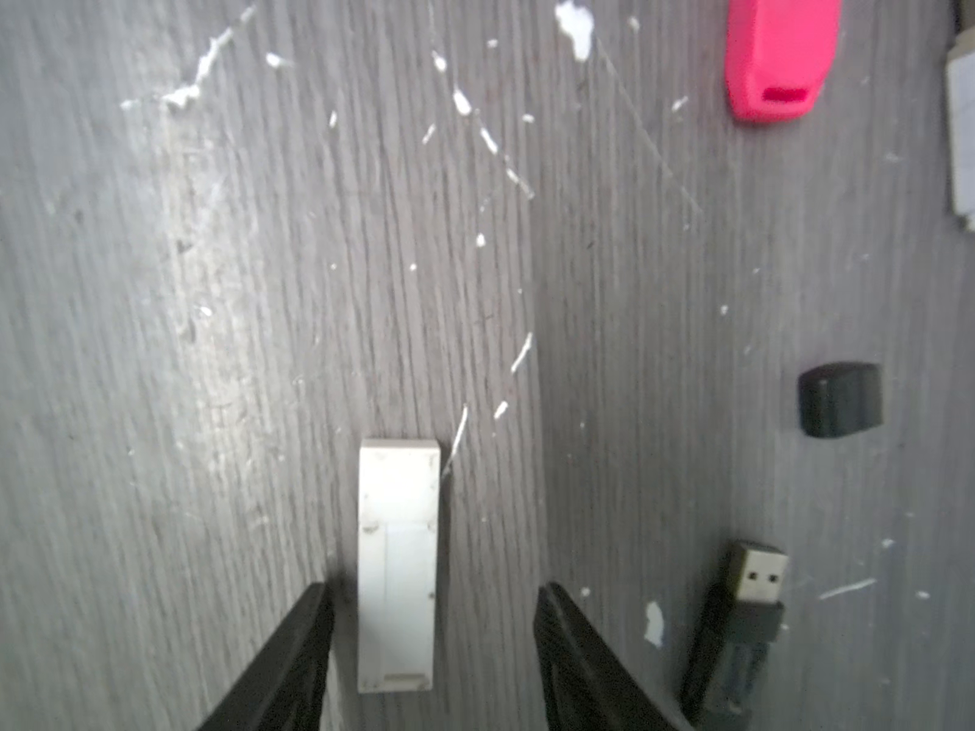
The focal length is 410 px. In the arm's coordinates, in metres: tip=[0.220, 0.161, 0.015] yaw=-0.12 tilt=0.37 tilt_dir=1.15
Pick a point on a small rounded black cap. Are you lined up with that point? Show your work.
Small rounded black cap: at (840, 398)
Going straight down, the gripper lands at: (442, 589)
Gap right in the image ≈ 0.093 m
Gap up in the image ≈ 0.044 m
Image right, in the arm's axes = (cos(yaw), sin(yaw)) = (cos(-0.12), sin(-0.12)) = (0.993, -0.120)
Image up, in the arm's axes = (-sin(yaw), cos(yaw)) = (0.120, 0.993)
Move = gap right · image right + gap up · image up = 0.093 · (0.993, -0.120) + 0.044 · (0.120, 0.993) = (0.098, 0.033) m
Target = tip + move = (0.220, 0.161) + (0.098, 0.033) = (0.318, 0.194) m
Distance to move = √(0.098² + 0.033²) = 0.103 m
Lined up (within 0.02 m)? 0.103 ≥ 0.02, so no
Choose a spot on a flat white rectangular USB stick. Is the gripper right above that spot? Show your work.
Flat white rectangular USB stick: at (398, 505)
Going straight down, the gripper lands at: (442, 589)
Gap right in the image ≈ -0.011 m
Gap up in the image ≈ 0.023 m
Image right, in the arm's axes = (cos(yaw), sin(yaw)) = (cos(-0.12), sin(-0.12)) = (0.993, -0.120)
Image up, in the arm's axes = (-sin(yaw), cos(yaw)) = (0.120, 0.993)
Move = gap right · image right + gap up · image up = -0.011 · (0.993, -0.120) + 0.023 · (0.120, 0.993) = (-0.008, 0.024) m
Target = tip + move = (0.220, 0.161) + (-0.008, 0.024) = (0.212, 0.185) m
Distance to move = √((-0.008)² + 0.024²) = 0.025 m
Lined up (within 0.02 m)? 0.025 ≥ 0.02, so no
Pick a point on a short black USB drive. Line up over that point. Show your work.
Short black USB drive: at (740, 624)
Going straight down, the gripper lands at: (442, 589)
Gap right in the image ≈ 0.074 m
Gap up in the image ≈ -0.009 m
Image right, in the arm's axes = (cos(yaw), sin(yaw)) = (cos(-0.12), sin(-0.12)) = (0.993, -0.120)
Image up, in the arm's axes = (-sin(yaw), cos(yaw)) = (0.120, 0.993)
Move = gap right · image right + gap up · image up = 0.074 · (0.993, -0.120) + (-0.009) · (0.120, 0.993) = (0.072, -0.018) m
Target = tip + move = (0.220, 0.161) + (0.072, -0.018) = (0.292, 0.143) m
Distance to move = √(0.072² + (-0.018)²) = 0.074 m
Lined up before moving (within 0.02 m)? 0.074 ≥ 0.02, so no
